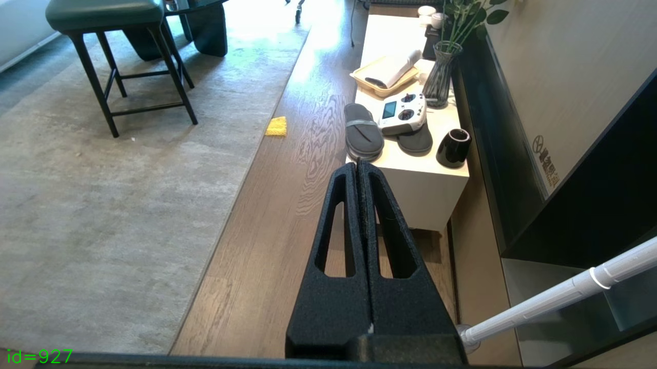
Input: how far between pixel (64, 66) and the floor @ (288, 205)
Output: ~2.0 m.
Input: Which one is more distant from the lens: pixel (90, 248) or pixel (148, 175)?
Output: Pixel (148, 175).
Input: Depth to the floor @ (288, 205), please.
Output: ~1.4 m.
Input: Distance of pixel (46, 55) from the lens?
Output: ~2.3 m.
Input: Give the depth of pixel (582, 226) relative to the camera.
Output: ~0.7 m.
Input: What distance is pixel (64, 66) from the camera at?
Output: ~2.2 m.
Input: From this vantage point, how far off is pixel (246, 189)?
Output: ~1.5 m.
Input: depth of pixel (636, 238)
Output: ~0.7 m.
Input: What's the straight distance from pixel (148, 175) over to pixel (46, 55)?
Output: ~1.6 m.
